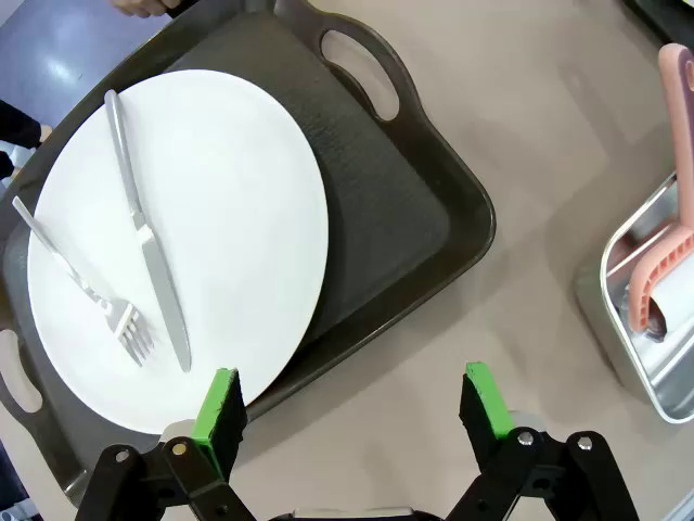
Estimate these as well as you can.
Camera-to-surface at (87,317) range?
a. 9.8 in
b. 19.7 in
a
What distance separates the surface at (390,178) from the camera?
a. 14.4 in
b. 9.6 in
b
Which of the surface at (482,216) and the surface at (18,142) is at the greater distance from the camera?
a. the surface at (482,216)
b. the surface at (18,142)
b
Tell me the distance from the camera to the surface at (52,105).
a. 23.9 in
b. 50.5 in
b
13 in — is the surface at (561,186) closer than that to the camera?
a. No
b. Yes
b
